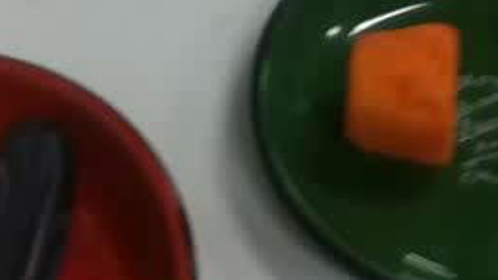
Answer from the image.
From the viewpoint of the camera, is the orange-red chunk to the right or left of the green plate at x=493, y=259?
left
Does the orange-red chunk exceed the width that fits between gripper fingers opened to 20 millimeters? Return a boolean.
True
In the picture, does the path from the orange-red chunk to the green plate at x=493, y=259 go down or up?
down
